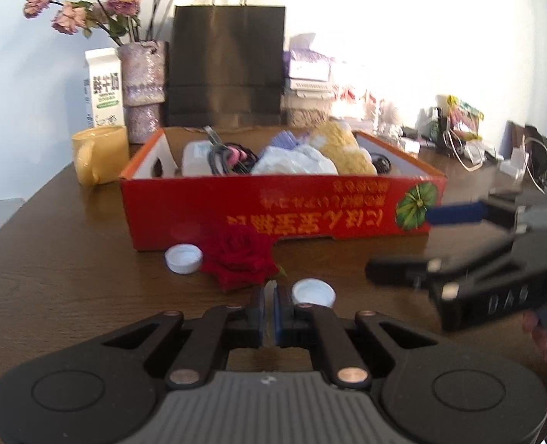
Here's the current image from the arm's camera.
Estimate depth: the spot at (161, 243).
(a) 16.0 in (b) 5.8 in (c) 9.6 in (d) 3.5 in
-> (c)
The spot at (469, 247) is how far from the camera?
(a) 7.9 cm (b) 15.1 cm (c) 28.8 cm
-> (c)
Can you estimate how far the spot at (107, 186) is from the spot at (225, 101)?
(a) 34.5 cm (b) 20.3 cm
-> (a)
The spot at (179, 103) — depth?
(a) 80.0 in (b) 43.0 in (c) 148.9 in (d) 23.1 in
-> (d)
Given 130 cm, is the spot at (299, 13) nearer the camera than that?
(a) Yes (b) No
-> (a)
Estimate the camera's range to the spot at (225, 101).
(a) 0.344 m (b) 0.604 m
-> (b)
